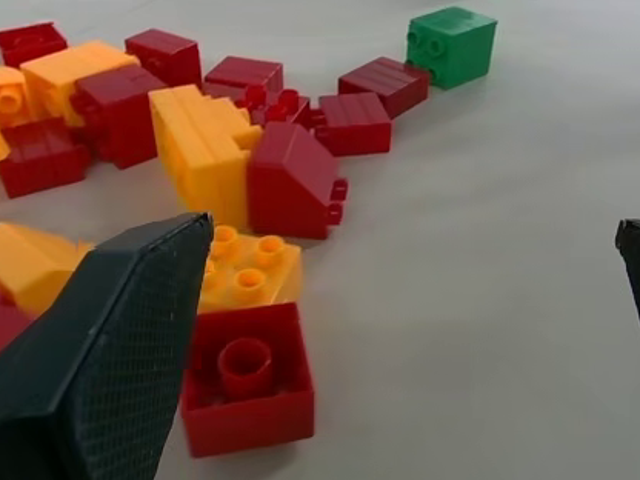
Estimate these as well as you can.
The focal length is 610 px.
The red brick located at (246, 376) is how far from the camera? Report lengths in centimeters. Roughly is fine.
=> 14 cm
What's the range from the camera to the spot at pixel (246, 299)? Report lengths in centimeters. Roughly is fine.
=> 16 cm
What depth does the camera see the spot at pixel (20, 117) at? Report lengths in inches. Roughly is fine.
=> 10 in
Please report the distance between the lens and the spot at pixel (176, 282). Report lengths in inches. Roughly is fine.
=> 3 in
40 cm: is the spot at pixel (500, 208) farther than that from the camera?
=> No
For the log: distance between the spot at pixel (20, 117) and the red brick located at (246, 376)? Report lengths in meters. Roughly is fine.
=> 0.18 m
